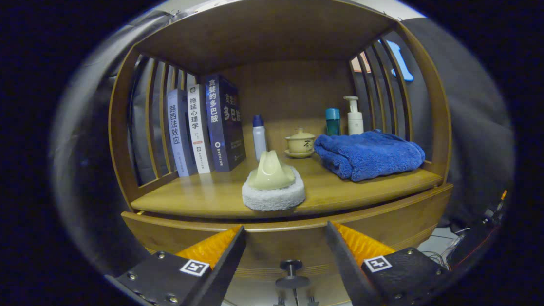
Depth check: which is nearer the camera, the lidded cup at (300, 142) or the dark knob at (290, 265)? the dark knob
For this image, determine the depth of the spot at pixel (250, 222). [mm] 162 millimeters
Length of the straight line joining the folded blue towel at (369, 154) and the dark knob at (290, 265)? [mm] 192 millimeters
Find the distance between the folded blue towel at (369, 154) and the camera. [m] 0.193 meters
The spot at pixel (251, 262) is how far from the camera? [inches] 5.3 inches
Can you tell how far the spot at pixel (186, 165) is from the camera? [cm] 34.5 centimeters
